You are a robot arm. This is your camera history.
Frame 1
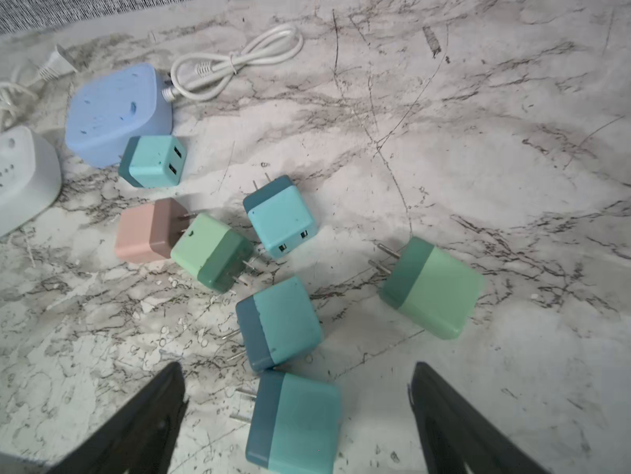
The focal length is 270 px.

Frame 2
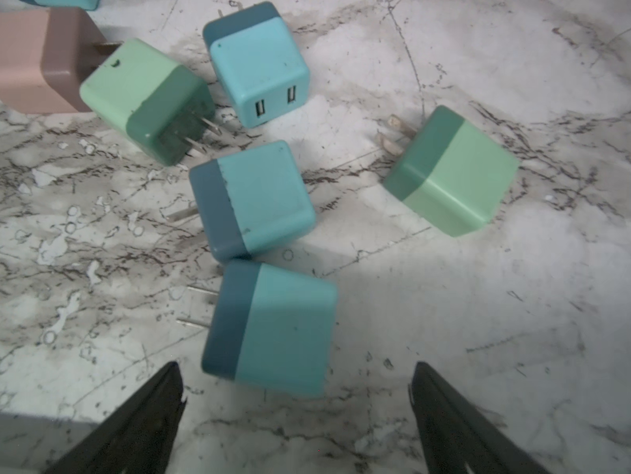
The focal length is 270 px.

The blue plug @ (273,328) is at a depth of 99mm.
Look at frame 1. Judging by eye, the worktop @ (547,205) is 194mm from the camera.
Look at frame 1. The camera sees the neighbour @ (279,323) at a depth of 159mm.
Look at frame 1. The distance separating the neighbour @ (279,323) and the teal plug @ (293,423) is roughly 47mm.
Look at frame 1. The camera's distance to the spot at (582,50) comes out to 240mm.
